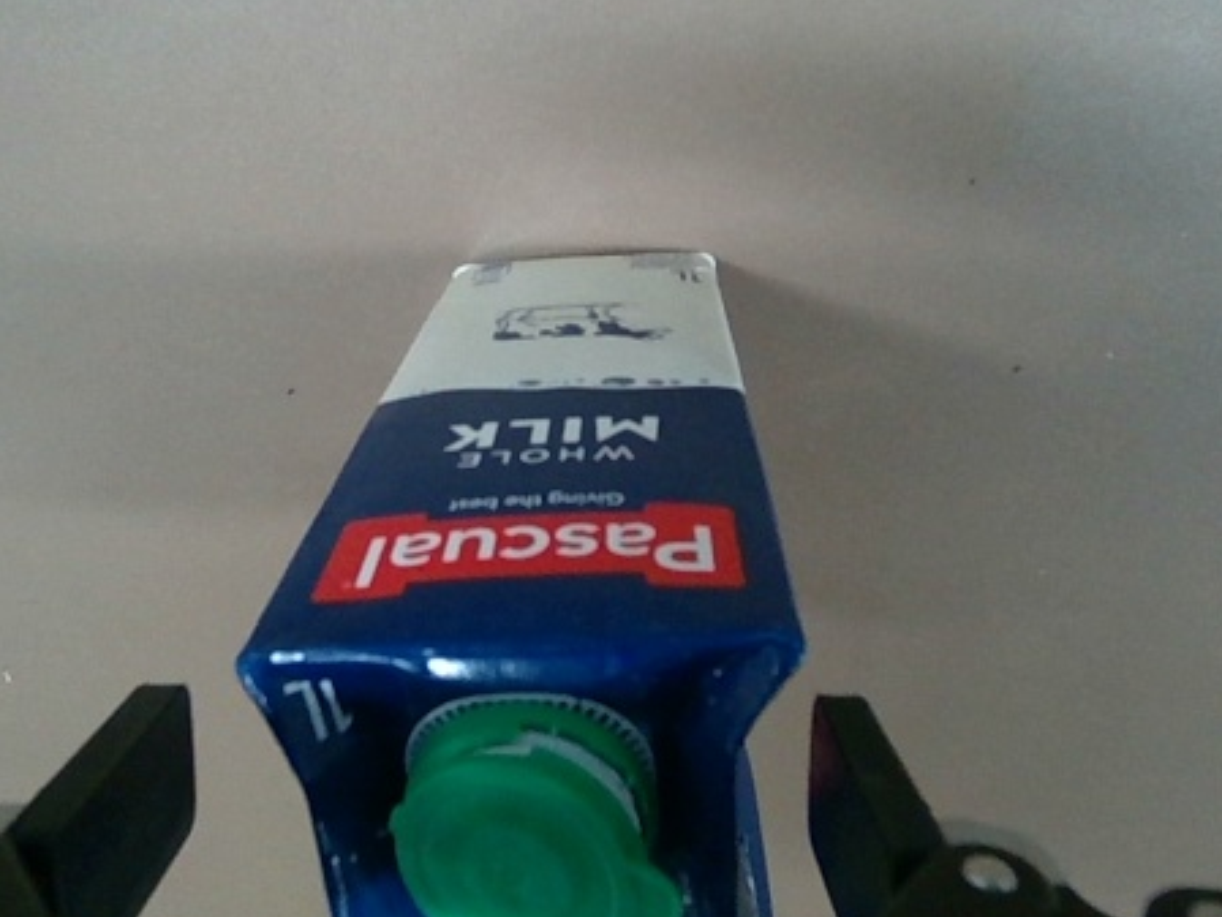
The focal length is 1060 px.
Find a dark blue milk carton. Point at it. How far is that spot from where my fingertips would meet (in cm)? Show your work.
Where the fingertips would meet: pixel (502, 753), depth ≈ 16.4 cm
Dark blue milk carton: pixel (515, 657), depth ≈ 11.8 cm
Ahead = object depth − fingertip depth = 11.8 − 16.4 = -4.6 cm
Right of the fingertips ≈ 0.4 cm
Down from the fingertips ≈ -2.8 cm
Distance = √(ahead² + right² + down²) = √((-4.6)² + 0.4² + (-2.8)²) = 5.4 cm
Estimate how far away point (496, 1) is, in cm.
28.1
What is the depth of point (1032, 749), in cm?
35.0
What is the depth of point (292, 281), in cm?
30.9
